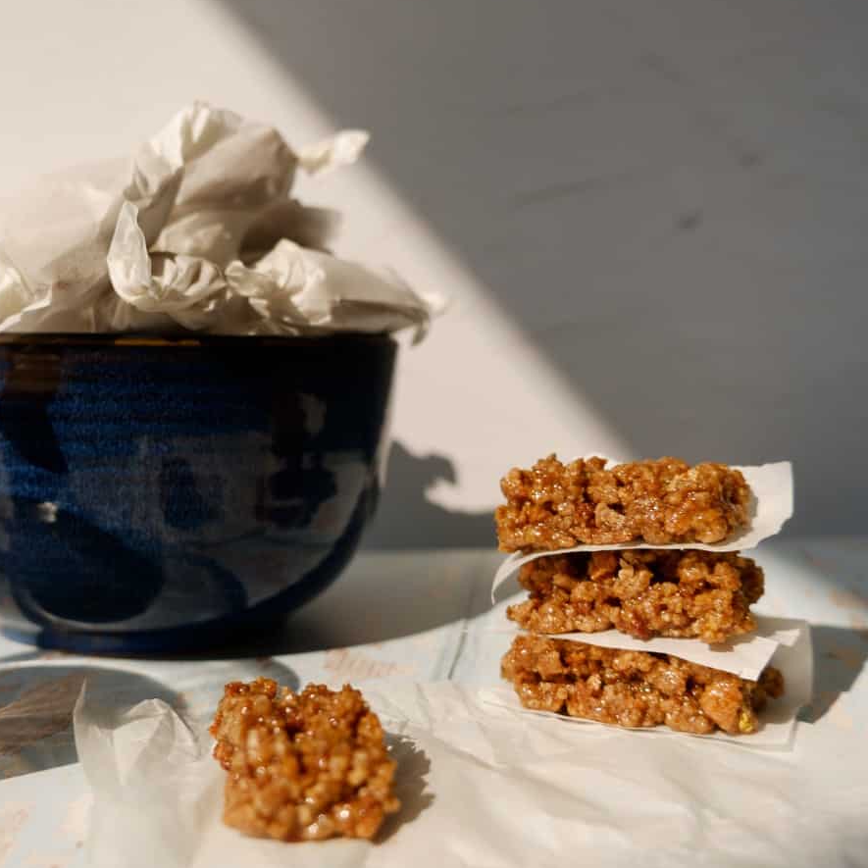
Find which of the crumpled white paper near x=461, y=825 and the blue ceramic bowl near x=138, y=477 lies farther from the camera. blue ceramic bowl
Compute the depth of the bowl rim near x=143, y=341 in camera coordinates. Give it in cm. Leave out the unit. 47.9
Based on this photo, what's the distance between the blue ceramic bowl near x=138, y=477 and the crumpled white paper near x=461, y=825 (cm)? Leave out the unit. 14.8
